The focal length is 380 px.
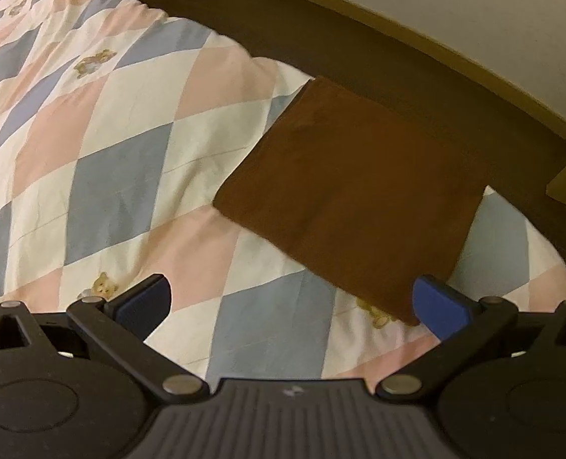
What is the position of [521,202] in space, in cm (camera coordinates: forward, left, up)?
(102.0, -76.3, 6.6)

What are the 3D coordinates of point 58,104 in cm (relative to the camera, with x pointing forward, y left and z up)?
(44.8, 32.8, 17.1)

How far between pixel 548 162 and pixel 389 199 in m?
1.053

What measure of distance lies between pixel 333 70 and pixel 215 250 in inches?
40.41

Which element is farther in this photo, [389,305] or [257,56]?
[257,56]

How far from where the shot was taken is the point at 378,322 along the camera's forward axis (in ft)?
1.269

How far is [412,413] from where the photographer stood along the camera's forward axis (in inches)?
2.17

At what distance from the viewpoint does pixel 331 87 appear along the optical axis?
44.5cm

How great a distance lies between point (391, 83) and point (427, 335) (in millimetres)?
1054

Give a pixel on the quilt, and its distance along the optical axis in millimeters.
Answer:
(65, 148), 431 millimeters

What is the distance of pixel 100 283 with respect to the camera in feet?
1.378

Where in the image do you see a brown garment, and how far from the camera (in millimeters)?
[355, 183], 404 millimeters

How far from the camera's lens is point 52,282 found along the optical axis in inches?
16.63

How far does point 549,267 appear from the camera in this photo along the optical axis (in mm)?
375

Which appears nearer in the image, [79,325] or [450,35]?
[79,325]

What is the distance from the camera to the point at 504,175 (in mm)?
1053

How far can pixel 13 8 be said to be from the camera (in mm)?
652

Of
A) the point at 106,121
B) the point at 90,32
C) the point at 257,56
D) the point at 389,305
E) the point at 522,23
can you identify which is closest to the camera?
the point at 389,305

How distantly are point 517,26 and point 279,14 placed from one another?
3.009 feet
